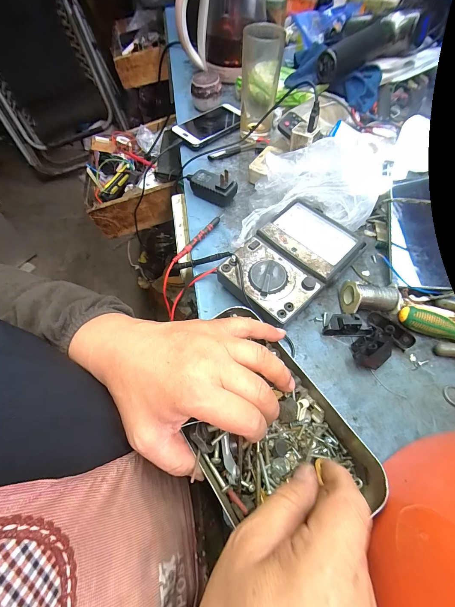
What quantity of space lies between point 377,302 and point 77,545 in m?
0.354

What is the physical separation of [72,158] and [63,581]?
2.308 meters

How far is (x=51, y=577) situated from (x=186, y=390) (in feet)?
0.382

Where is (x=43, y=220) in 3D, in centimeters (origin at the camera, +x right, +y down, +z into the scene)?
(-112.7, -50.9, 165.9)

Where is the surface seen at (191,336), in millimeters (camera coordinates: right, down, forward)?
(-28, 27, 216)

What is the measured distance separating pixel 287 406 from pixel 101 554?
16.6cm

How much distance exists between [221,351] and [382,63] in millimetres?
694

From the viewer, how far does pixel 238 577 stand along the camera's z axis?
0.142 meters

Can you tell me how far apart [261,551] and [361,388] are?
20.8 centimetres

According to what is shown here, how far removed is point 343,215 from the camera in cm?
36.2

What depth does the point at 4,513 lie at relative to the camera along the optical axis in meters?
0.133

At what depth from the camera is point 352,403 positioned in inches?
11.68

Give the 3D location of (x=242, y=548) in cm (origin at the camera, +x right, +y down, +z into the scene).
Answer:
(0.9, 14.0, 15.5)

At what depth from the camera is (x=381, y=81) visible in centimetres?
52.6

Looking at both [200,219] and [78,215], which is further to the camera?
[78,215]

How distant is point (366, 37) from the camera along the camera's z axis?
528 mm

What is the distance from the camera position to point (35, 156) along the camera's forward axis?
1.812 meters

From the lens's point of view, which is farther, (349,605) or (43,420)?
(43,420)

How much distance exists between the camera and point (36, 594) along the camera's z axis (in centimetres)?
13.7

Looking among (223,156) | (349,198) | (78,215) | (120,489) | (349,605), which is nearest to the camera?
(349,605)

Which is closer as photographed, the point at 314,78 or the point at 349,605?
the point at 349,605

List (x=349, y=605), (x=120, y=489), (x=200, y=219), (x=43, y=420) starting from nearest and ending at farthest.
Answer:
(x=349, y=605), (x=43, y=420), (x=120, y=489), (x=200, y=219)

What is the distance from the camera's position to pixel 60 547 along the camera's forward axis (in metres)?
0.153
